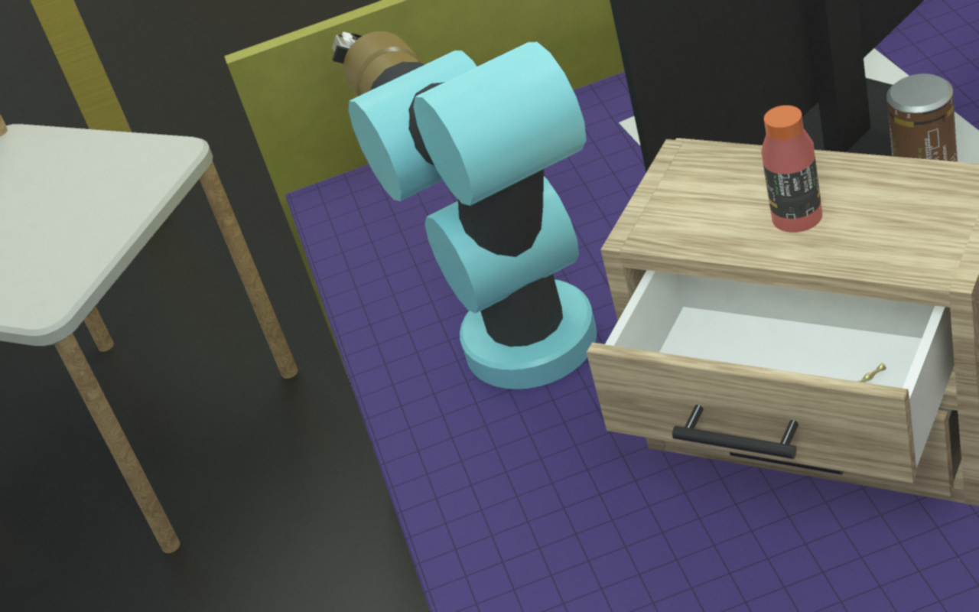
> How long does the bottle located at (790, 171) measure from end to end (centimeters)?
I'd put the bottle located at (790, 171) at 11 cm.
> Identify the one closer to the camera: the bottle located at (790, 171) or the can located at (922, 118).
It looks like the bottle is nearer.
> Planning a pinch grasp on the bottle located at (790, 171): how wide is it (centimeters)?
4 cm, roughly.
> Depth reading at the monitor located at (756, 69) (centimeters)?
Maybe 176 cm.
